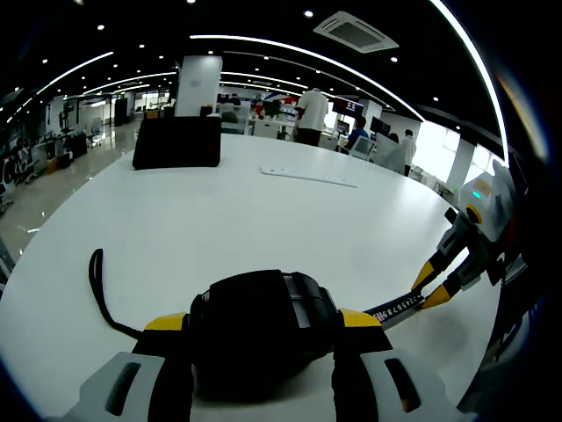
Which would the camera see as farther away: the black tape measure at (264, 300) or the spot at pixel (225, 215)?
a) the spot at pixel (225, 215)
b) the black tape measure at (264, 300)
a)
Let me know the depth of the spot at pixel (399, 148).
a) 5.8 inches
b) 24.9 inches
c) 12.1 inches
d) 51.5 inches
d)
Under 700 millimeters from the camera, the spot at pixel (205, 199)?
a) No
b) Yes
b)
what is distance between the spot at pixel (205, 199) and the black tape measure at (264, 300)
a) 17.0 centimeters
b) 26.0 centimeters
b)
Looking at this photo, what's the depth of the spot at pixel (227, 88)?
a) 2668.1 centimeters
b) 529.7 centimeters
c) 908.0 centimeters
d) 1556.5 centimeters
b)
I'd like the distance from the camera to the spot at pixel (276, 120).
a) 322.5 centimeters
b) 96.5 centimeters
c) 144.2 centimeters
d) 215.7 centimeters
a)
